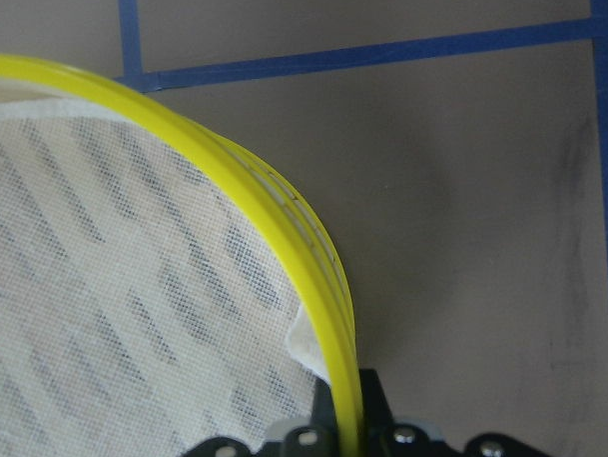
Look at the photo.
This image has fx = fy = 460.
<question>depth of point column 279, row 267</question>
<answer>Around 14.8 cm.</answer>
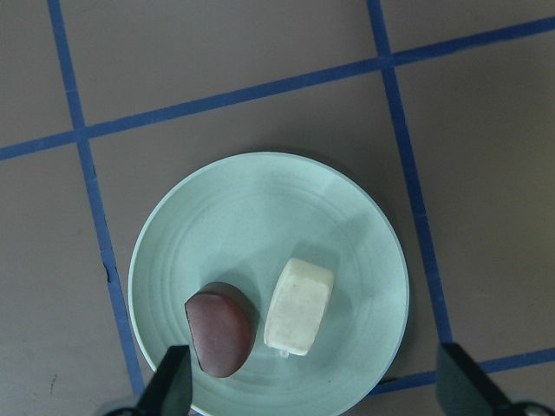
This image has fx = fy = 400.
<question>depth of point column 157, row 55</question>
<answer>Around 27.8 cm.</answer>
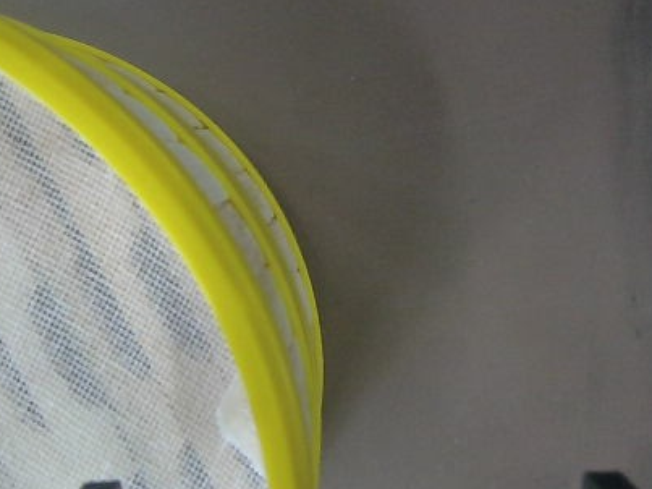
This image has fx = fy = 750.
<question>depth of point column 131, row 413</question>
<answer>Around 16.9 cm.</answer>
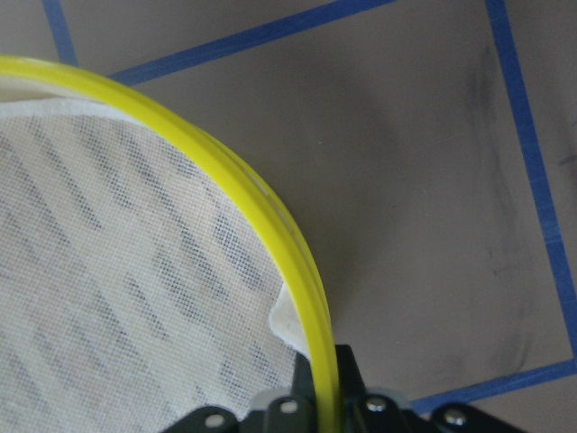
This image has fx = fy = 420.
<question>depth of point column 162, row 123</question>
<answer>Around 11.2 cm.</answer>
